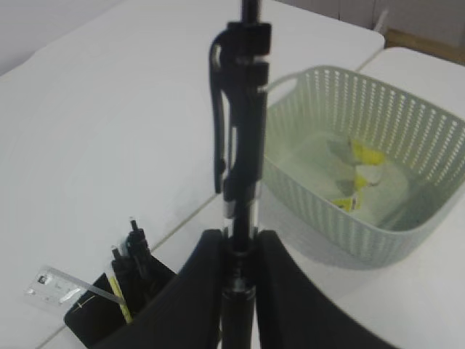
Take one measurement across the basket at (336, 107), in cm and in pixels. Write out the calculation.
Real size ~ 16.9 cm
Edges: (320, 231), (392, 86)
Size in the image = sqrt((392 - 320)**2 + (231 - 86)**2) = 162 px
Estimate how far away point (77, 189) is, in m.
0.49
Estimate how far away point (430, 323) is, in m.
0.31
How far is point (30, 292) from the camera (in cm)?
25.4
